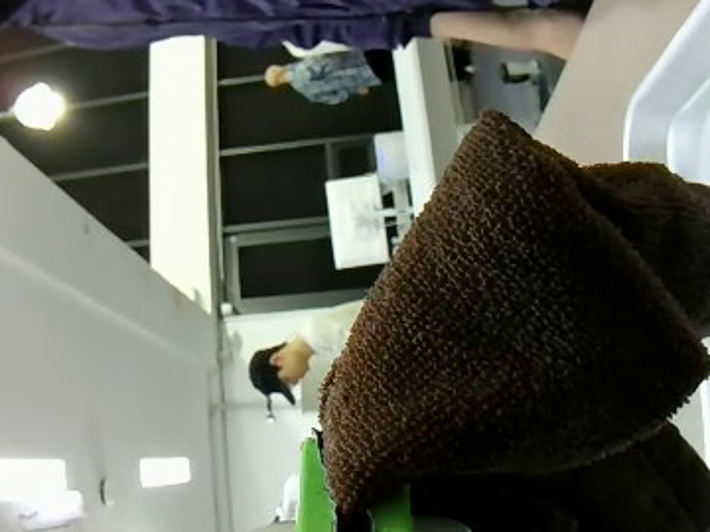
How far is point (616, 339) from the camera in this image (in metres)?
0.109

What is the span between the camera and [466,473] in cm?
11.4

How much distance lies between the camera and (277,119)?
6183mm

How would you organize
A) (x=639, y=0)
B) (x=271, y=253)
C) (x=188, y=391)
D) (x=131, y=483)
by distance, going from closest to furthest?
(x=639, y=0) → (x=131, y=483) → (x=188, y=391) → (x=271, y=253)

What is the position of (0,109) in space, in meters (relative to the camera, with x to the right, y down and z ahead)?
(-2.787, -1.244, 5.134)

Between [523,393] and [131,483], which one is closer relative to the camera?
[523,393]

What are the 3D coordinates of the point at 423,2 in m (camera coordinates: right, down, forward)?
(0.066, -0.248, 0.649)

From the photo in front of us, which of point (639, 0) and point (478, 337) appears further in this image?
point (639, 0)

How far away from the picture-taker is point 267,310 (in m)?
6.148

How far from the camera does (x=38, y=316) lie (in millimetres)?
3163

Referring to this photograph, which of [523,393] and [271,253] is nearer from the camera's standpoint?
[523,393]

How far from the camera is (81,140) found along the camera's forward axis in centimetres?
563.4

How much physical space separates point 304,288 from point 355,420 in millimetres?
6104

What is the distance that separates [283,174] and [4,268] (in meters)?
3.514

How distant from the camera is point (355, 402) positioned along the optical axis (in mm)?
117

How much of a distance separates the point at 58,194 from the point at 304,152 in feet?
9.520

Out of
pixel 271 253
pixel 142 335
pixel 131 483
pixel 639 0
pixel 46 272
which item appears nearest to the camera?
pixel 639 0

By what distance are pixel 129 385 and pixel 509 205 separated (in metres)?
4.362

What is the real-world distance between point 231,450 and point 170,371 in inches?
49.19

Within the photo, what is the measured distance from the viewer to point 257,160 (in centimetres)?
619.7

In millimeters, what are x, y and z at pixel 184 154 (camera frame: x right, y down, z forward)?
(-1414, -928, 5833)

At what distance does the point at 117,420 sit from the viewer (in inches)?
153.45

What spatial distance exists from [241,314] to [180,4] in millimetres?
5608
